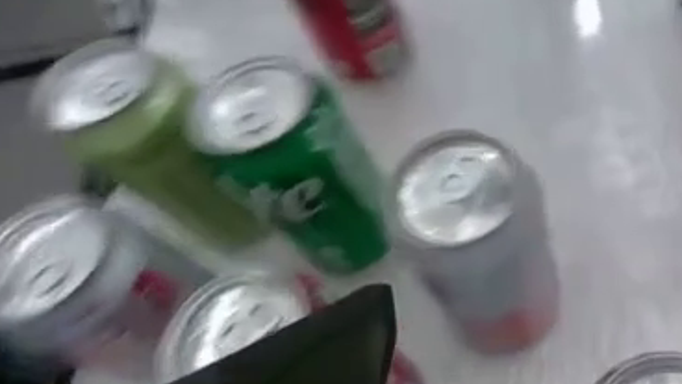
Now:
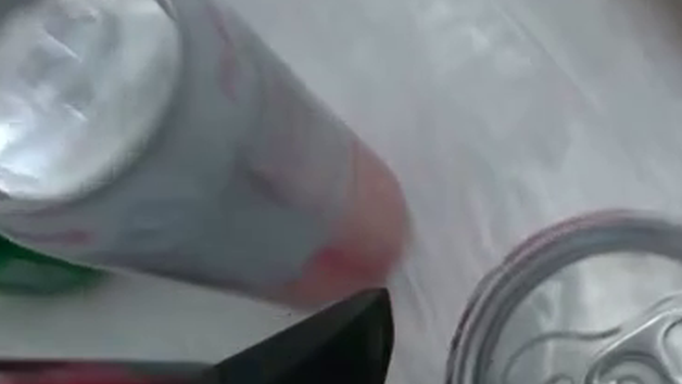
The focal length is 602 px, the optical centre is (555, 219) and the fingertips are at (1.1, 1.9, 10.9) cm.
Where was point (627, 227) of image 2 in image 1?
out of view
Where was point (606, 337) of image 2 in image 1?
out of view
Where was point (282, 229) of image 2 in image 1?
[504, 292]
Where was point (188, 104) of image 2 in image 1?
[512, 222]
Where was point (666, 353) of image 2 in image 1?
out of view
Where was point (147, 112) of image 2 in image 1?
[496, 217]
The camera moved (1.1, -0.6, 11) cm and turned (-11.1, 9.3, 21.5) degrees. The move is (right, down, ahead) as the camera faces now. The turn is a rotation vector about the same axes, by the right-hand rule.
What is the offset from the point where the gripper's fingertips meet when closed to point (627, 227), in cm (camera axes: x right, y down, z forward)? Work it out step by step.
Same point in image 1: out of view, so can't triangulate
Depth by eye ~ 10.1 cm
Right of the camera = (x - centre x) * depth / focal length = (627 - 555) * 10.1 / 602 = 1.2 cm
Down from the camera = (y - centre y) * depth / focal length = (227 - 219) * 10.1 / 602 = 0.1 cm
Offset = (right, down, depth) - fingertips = (1.2, 0.1, 10.1) - (1.1, 1.9, 10.9) = (0.1, -1.8, -0.8) cm
Would closing now pinch that exact spot? no
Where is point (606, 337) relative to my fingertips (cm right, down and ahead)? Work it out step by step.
Same point in image 1: out of view, so can't triangulate
Depth by eye ~ 9.5 cm
Right of the camera = (x - centre x) * depth / focal length = (606 - 555) * 9.5 / 602 = 0.8 cm
Down from the camera = (y - centre y) * depth / focal length = (337 - 219) * 9.5 / 602 = 1.9 cm
Offset = (right, down, depth) - fingertips = (0.8, 1.9, 9.5) - (1.1, 1.9, 10.9) = (-0.3, 0.0, -1.4) cm
Would closing now pinch that exact spot? yes
